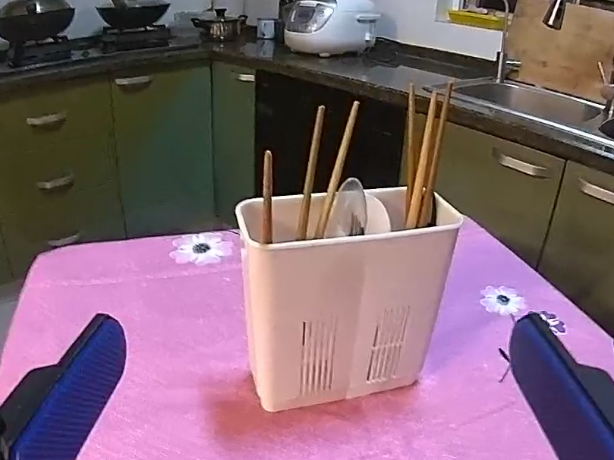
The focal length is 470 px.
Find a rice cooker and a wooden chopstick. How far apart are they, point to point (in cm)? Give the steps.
Rice cooker: at (323, 22), depth ≈ 144.1 cm
Wooden chopstick: at (303, 224), depth ≈ 32.2 cm
Offset in the image plane ≈ 56.6 cm
Depth offset = 144.1 - 32.2 = 111.9 cm
Distance = √(offset in the image plane² + depth offset²) = √(56.6² + 111.9²) = 125.4 cm
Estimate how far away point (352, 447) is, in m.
0.307
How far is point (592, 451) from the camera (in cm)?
6.5
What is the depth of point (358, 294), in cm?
29.9
